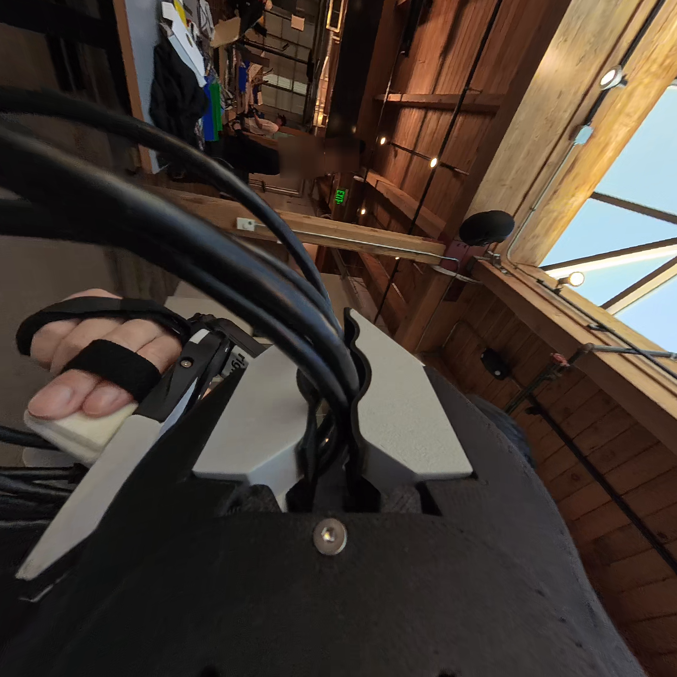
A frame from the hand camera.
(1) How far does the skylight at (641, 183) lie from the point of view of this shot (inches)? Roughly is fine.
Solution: Depth: 97 inches.
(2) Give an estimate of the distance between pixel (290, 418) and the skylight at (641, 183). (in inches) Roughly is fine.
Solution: Straight line: 150 inches.
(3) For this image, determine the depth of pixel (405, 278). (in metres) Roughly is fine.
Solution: Somewhere near 4.52 metres.
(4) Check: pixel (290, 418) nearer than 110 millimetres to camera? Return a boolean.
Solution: True
